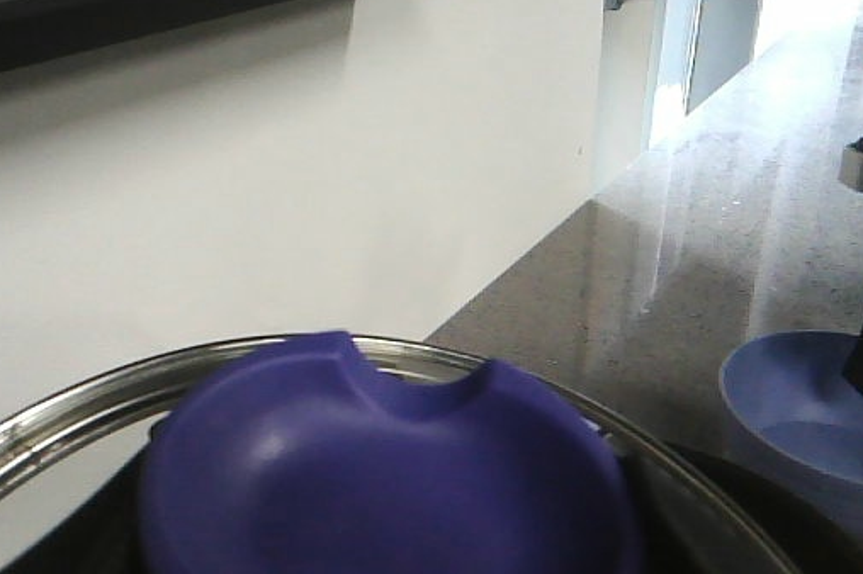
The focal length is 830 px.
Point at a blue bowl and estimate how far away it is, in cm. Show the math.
Pixel: (374, 540)
Endpoints: (140, 521), (634, 521)
Apparent span = 634 - 140 = 494 px
Real span ≈ 5.2 cm
Distance = focal length × real span / apparent span = 830 × 5.2 / 494 = 8.7 cm
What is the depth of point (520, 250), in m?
0.778
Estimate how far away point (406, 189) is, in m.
0.585
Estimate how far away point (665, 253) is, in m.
0.776
